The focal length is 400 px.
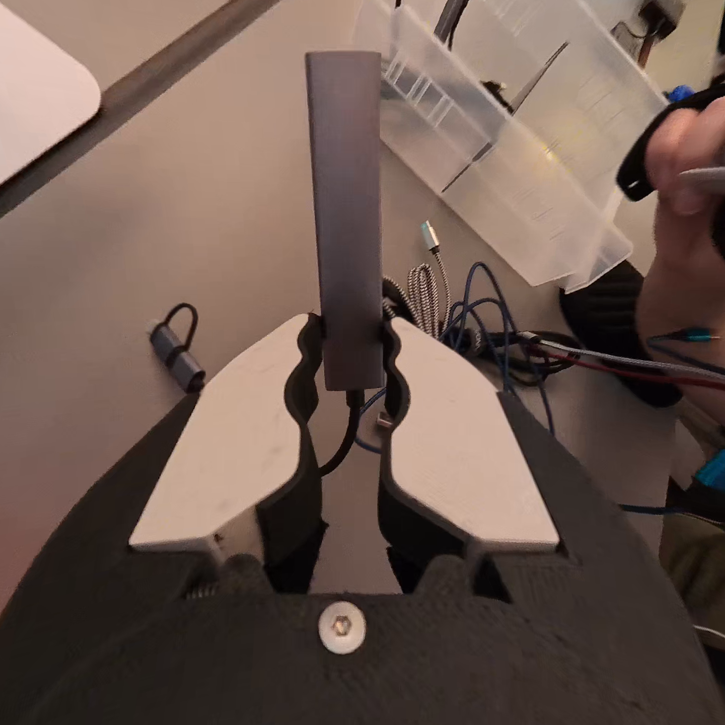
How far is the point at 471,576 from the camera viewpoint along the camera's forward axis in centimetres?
6.6

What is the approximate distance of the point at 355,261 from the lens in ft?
0.43

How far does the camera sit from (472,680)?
0.05 metres

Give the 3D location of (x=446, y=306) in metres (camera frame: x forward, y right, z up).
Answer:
(0.324, 0.067, 0.046)

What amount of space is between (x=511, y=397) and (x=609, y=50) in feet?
1.54

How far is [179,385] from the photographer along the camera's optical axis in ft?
0.81

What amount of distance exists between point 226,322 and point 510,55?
41.9cm

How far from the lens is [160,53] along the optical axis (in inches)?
11.46

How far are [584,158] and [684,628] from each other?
1.717 ft

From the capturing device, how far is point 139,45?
28.5 cm

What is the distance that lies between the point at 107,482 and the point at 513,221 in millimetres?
366

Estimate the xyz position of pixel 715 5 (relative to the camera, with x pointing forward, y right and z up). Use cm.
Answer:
(91.8, 81.8, 83.2)

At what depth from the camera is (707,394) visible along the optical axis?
15.44 inches

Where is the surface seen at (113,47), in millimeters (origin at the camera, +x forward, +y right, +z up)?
(277, -181, 228)

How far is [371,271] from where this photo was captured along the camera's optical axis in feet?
0.43

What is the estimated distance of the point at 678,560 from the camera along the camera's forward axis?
0.42m

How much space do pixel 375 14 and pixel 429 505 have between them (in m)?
0.34

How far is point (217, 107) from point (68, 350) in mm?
212
